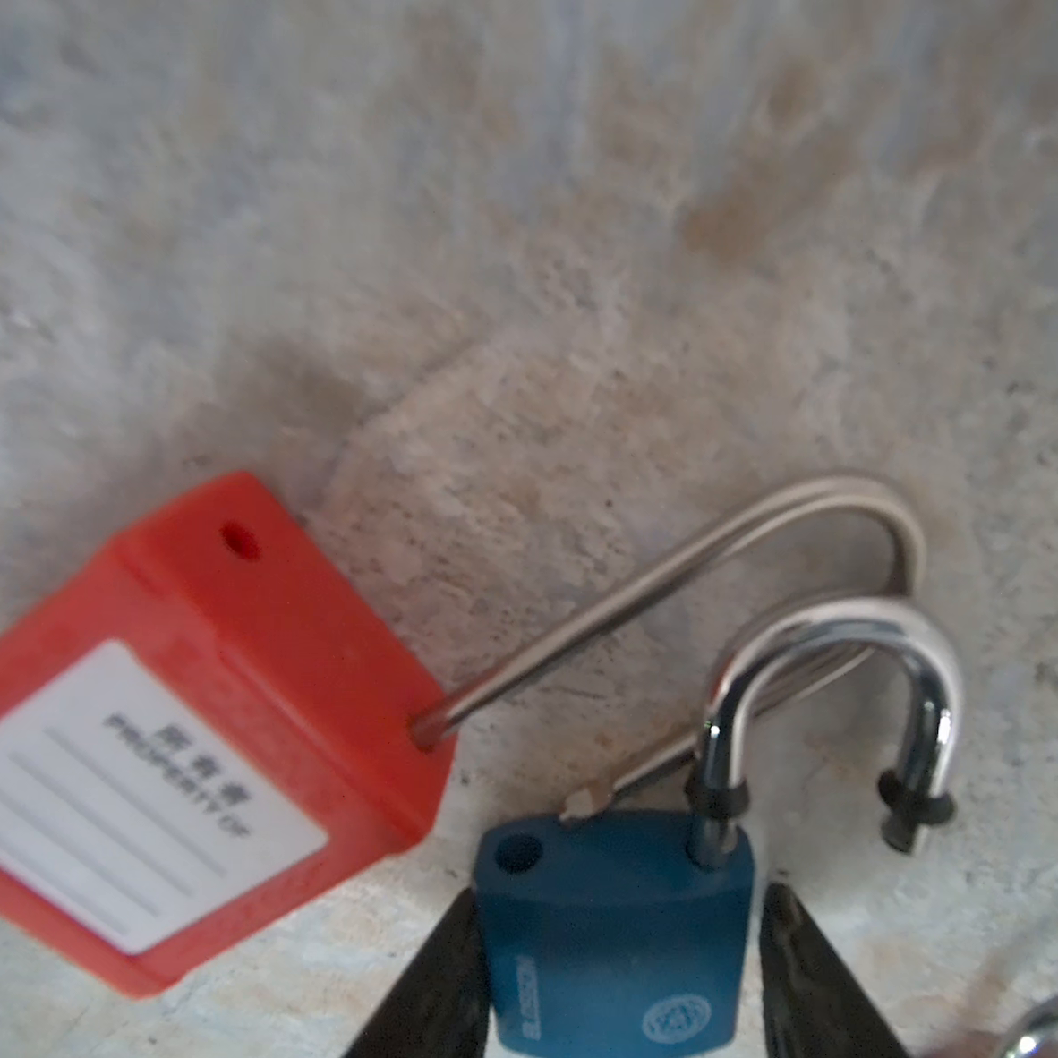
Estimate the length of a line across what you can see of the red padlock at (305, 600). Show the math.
True span ≈ 4.0 cm
Opposite edges: (238, 473), (428, 832)
Span in the image = √((428 − 238)² + (832 − 473)²) = 406 px
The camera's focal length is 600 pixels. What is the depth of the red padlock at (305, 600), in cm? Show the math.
Distance from the camera = focal length × true span ÷ span in the image = 600 × 4.0 ÷ 406 = 5.9 cm
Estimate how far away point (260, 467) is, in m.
0.066
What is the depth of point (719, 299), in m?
0.061
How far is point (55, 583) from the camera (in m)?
0.071
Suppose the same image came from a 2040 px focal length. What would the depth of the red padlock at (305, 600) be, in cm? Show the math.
Distance from the camera = focal length × true span ÷ span in the image = 2040 × 4.0 ÷ 406 = 20.1 cm
